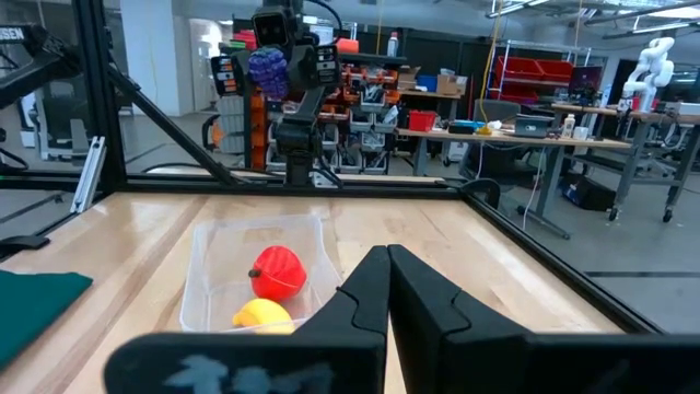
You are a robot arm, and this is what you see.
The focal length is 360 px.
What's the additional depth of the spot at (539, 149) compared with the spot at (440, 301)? 2.85 m
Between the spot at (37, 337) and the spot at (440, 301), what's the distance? 0.41 m
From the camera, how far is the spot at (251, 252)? 0.50 m
